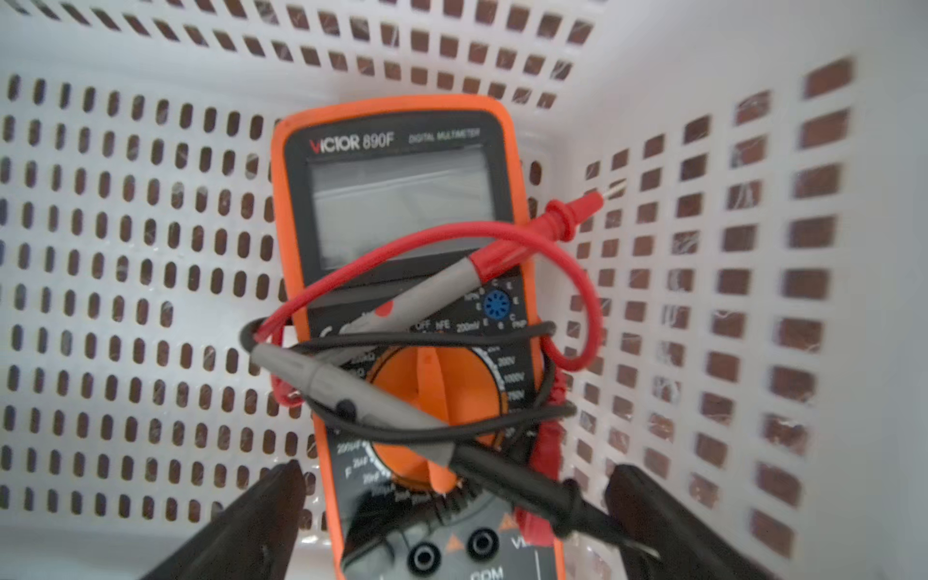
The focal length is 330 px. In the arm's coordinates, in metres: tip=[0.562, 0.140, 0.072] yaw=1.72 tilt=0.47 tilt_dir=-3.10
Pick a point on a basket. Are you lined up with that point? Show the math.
Basket: pixel (739, 117)
Going straight down, the gripper lands at: (454, 477)
Offset right in the image: about 0.072 m
Offset up in the image: about 0.092 m
Image right, in the arm's axes = (cos(yaw), sin(yaw)) = (cos(1.72), sin(1.72)) = (-0.149, 0.989)
Image up, in the arm's axes = (-sin(yaw), cos(yaw)) = (-0.989, -0.149)
Move = offset right * image right + offset up * image up = 0.072 * (-0.149, 0.989) + 0.092 * (-0.989, -0.149) = (-0.102, 0.057) m
Target = tip + move = (0.562, 0.140) + (-0.102, 0.057) = (0.460, 0.197) m
Distance to move = sqrt((-0.102)^2 + 0.057^2) = 0.117 m
Lined up (within 0.02 m)? 0.117 >= 0.02, so no
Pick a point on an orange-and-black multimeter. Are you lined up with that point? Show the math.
Orange-and-black multimeter: pixel (384, 167)
Going straight down, the gripper lands at: (454, 477)
Offset right in the image: about -0.022 m
Offset up in the image: about 0.086 m
Image right, in the arm's axes = (cos(yaw), sin(yaw)) = (cos(1.72), sin(1.72)) = (-0.149, 0.989)
Image up, in the arm's axes = (-sin(yaw), cos(yaw)) = (-0.989, -0.149)
Move = offset right * image right + offset up * image up = -0.022 * (-0.149, 0.989) + 0.086 * (-0.989, -0.149) = (-0.082, -0.035) m
Target = tip + move = (0.562, 0.140) + (-0.082, -0.035) = (0.480, 0.105) m
Distance to move = sqrt((-0.082)^2 + (-0.035)^2) = 0.089 m
Lined up (within 0.02 m)? 0.089 >= 0.02, so no
